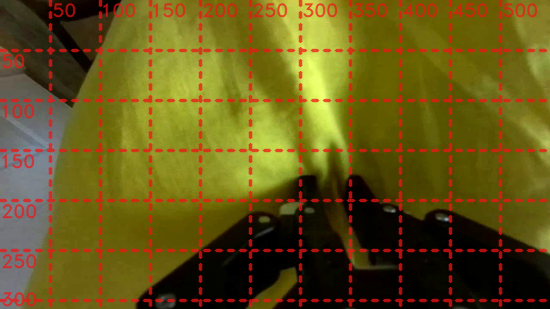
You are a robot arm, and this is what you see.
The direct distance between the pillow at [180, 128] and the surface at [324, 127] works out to 0.066 m.
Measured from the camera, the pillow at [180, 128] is 0.146 m away.
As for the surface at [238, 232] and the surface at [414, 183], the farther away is the surface at [414, 183].
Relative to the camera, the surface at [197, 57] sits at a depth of 0.139 m.
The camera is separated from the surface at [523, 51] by 0.114 m.
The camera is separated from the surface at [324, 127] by 0.140 m.
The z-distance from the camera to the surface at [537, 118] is 0.116 m.
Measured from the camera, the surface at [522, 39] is 0.113 m away.
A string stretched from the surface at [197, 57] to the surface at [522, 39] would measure 0.125 m.
